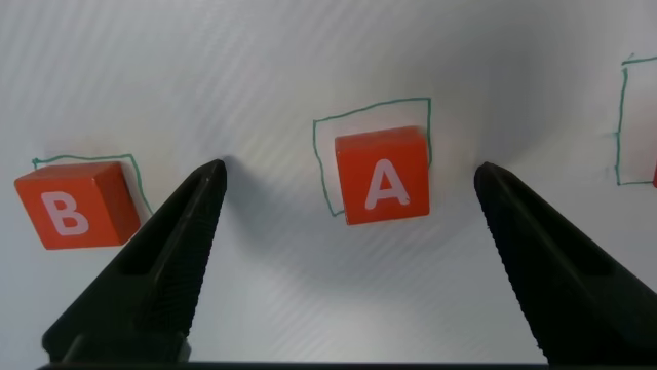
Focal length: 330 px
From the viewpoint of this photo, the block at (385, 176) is 11.1cm away.
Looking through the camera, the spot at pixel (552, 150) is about 12.2cm away.
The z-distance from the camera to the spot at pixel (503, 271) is 14.4cm.
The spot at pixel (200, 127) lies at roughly 12.0cm from the camera.
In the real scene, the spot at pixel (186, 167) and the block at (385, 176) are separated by 7.5cm, point to point.
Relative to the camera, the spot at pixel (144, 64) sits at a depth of 11.2cm.
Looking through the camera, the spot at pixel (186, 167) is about 12.6cm away.
